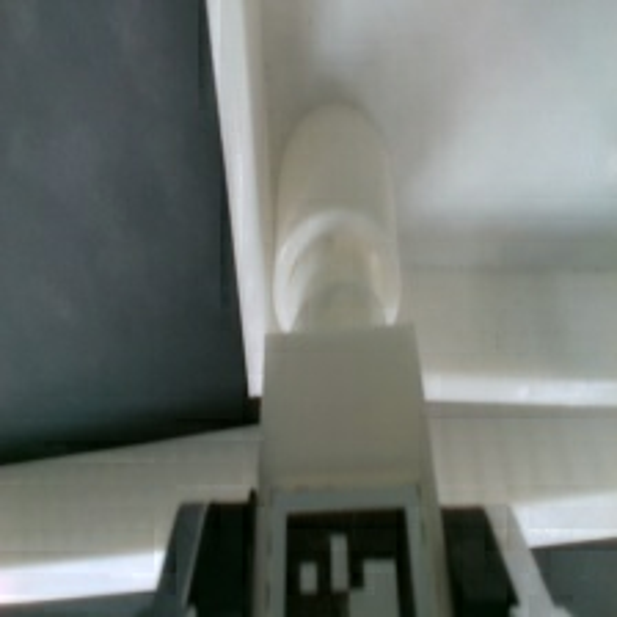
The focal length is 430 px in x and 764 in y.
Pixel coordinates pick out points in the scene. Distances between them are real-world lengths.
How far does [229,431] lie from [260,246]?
0.100 meters

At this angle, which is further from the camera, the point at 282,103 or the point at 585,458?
the point at 585,458

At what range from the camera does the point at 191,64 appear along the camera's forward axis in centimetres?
12.0

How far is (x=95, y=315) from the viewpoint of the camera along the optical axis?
0.165 m

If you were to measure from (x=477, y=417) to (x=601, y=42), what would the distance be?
0.089 metres

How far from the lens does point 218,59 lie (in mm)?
85

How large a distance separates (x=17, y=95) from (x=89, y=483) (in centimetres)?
10.7

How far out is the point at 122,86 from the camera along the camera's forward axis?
124mm

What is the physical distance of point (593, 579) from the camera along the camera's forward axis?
0.814 feet

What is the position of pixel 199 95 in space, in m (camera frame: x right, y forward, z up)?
(-0.032, 0.124, 0.033)

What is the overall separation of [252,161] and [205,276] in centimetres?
6.5

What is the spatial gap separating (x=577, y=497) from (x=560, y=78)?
0.089 m

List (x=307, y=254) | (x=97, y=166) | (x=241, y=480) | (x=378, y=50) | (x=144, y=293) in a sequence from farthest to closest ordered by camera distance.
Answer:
1. (x=241, y=480)
2. (x=144, y=293)
3. (x=97, y=166)
4. (x=378, y=50)
5. (x=307, y=254)

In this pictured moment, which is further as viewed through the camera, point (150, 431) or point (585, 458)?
point (150, 431)

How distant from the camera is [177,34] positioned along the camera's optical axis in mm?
117

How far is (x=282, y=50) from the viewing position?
4.43 inches

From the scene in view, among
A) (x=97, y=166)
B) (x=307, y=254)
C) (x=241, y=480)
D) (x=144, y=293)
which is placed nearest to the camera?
(x=307, y=254)

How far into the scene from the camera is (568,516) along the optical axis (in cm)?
16.0

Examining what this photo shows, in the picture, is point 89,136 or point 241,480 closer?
point 89,136

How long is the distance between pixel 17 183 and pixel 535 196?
0.161 metres

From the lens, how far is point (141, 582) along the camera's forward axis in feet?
0.615

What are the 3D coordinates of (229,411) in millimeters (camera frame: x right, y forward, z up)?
(-36, 189, -26)

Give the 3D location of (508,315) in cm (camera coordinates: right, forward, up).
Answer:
(6.1, 13.6, -0.2)
